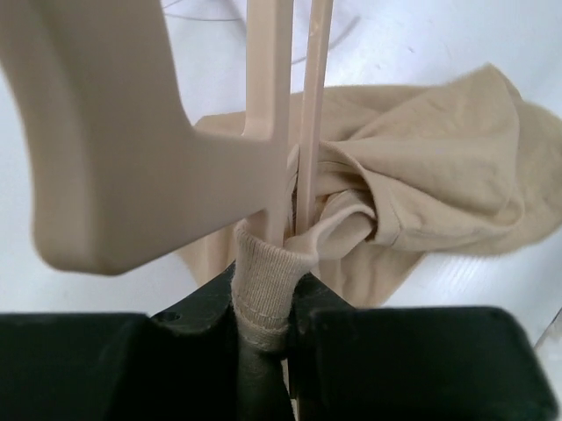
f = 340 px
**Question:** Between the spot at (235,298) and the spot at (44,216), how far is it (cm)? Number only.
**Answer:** 5.0

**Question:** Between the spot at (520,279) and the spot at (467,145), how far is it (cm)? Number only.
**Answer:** 14.6

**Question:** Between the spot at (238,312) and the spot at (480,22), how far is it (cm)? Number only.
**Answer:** 37.8

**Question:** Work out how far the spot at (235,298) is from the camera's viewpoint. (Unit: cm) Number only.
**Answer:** 8.4

